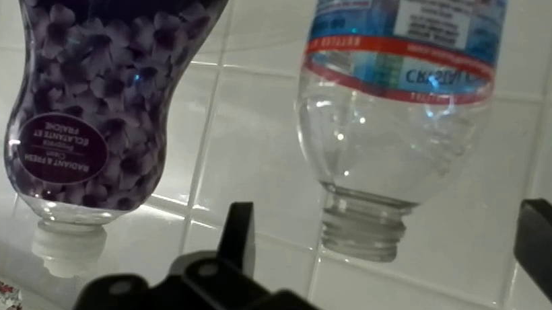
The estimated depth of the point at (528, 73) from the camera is 25 cm.
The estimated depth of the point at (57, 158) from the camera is 20 cm.
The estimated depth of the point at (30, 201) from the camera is 21 cm.
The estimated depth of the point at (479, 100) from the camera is 14 cm.
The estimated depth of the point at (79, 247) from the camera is 22 cm.
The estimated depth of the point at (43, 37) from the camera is 21 cm.
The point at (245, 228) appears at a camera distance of 13 cm.
